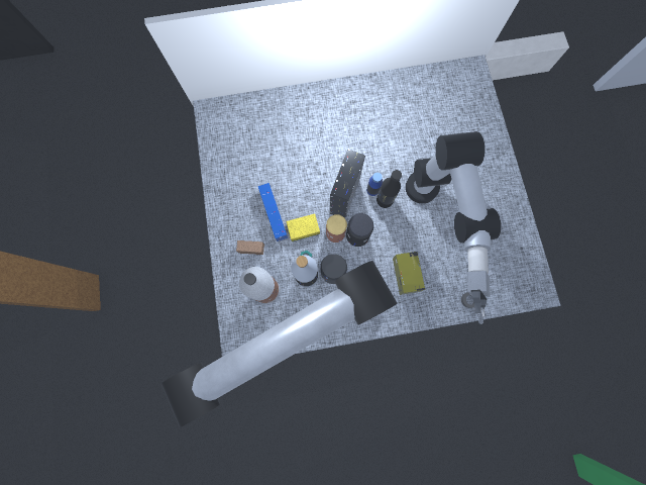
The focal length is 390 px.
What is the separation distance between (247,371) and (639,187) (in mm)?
2535

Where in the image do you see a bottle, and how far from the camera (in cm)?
(259,285), 104.3 cm

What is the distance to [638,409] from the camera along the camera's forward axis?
2010mm

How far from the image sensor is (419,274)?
1.248 metres

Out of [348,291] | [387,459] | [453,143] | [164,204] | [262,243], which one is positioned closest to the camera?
[348,291]

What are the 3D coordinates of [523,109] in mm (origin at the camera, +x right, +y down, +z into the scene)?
(1221, -809, 2385)

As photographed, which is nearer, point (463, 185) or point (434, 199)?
point (463, 185)

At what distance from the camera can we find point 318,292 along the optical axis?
1.308 metres

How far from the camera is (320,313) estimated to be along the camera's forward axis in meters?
0.803

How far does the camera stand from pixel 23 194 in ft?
7.476

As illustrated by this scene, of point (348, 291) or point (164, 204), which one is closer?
point (348, 291)

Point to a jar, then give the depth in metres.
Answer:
(359,229), 1.207 metres

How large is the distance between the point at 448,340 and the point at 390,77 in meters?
1.361

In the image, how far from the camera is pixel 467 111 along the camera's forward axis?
1.452m

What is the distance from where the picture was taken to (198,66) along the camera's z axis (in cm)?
129.5

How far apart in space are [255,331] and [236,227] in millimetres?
361

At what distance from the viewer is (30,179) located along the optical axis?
2.299 meters

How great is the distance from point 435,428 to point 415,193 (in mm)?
1316

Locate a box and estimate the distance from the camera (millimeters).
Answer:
(346, 183), 1175 millimeters

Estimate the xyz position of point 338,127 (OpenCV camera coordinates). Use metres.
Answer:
(0.058, -0.421, 1.440)
